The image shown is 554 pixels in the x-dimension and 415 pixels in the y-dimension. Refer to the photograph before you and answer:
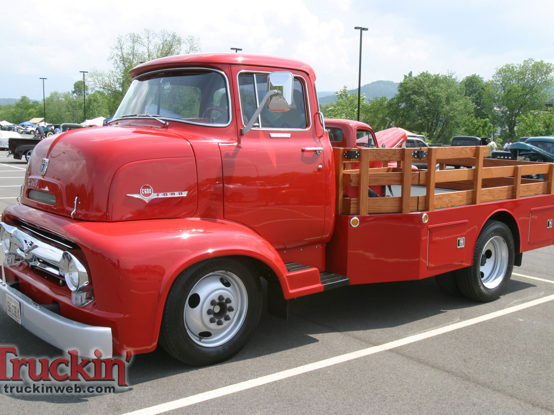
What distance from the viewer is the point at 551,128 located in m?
50.3

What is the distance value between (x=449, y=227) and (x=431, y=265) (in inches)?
17.7

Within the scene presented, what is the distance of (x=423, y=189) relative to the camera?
552 cm

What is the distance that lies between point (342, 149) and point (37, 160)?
2.62 meters

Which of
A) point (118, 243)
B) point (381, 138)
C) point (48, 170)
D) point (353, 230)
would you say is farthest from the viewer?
point (381, 138)

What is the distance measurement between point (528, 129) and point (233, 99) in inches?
2183

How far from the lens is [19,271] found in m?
3.86

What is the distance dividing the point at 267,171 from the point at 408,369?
1.88 meters

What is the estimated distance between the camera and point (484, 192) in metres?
5.44

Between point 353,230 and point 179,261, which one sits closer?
point 179,261

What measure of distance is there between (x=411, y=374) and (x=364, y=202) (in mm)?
1574

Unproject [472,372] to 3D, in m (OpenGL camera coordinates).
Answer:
(1.47, -1.24, -3.74)

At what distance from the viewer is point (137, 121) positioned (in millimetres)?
4232

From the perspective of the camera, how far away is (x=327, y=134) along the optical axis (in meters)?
4.61

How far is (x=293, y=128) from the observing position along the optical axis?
4330 millimetres

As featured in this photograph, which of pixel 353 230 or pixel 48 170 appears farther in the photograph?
pixel 353 230

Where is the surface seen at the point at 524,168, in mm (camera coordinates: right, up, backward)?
(2892, 453, -5839)

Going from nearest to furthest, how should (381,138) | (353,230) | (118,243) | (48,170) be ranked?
(118,243), (48,170), (353,230), (381,138)

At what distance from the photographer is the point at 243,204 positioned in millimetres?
3915

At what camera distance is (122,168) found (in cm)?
334

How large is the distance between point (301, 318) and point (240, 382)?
1.51m

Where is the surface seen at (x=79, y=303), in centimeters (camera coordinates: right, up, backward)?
(-127, -62, -319)

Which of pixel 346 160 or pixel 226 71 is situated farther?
pixel 346 160
